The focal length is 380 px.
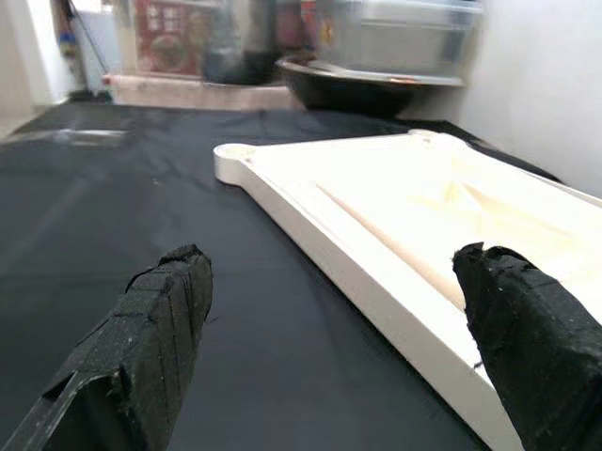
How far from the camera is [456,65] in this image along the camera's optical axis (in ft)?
2.591

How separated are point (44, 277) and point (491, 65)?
78.8cm

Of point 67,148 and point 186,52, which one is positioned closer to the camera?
point 67,148

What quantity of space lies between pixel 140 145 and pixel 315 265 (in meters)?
0.368

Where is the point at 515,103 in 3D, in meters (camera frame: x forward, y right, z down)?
(0.676, 0.377, -0.207)

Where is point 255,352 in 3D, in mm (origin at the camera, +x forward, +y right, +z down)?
(248, -31, 86)

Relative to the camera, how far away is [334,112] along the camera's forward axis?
32.05 inches

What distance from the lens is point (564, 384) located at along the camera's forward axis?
6.5cm

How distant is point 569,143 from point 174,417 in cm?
68.0

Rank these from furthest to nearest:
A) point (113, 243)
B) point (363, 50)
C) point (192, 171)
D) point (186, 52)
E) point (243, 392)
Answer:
1. point (186, 52)
2. point (363, 50)
3. point (192, 171)
4. point (113, 243)
5. point (243, 392)

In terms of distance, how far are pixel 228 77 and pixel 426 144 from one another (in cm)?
68.0

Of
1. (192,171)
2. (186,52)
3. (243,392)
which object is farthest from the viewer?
(186,52)

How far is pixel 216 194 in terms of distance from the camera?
441 mm

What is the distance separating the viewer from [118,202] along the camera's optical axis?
15.98 inches

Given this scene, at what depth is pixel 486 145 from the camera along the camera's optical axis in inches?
28.36

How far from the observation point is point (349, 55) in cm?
76.0

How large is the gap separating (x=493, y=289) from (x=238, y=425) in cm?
17.0

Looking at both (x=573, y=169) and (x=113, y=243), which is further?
(x=573, y=169)

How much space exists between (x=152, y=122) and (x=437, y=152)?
477mm

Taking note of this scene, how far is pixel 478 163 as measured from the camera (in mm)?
517

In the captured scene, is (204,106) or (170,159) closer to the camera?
(170,159)

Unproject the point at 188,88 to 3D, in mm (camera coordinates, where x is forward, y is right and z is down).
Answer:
(1051, -314, -364)

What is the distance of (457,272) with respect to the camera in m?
0.105
